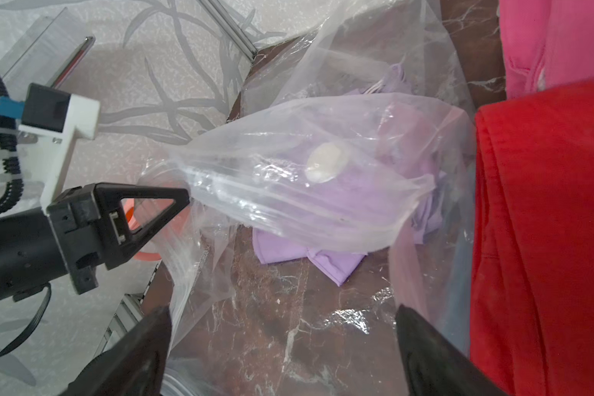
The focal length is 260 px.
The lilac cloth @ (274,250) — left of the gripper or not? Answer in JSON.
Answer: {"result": true}
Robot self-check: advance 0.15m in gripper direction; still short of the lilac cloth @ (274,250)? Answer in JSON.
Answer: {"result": true}
